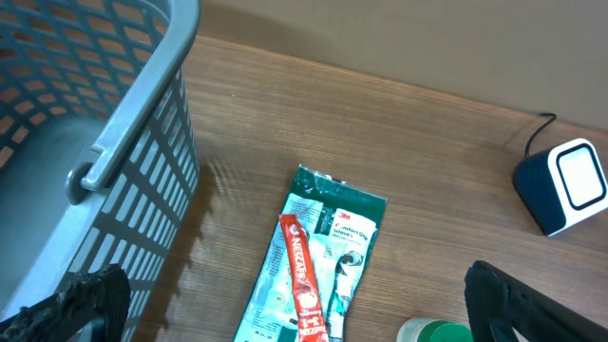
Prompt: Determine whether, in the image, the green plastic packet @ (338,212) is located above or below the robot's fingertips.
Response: above

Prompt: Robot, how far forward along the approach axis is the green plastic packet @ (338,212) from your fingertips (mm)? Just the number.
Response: 293

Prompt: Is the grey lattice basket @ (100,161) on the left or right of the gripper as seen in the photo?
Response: left

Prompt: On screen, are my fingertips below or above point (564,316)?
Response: above

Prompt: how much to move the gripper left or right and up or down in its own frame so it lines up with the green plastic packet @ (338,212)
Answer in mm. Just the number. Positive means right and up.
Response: [46, -169]

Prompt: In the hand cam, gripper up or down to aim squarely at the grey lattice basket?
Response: up

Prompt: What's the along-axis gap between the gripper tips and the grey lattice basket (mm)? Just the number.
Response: 66

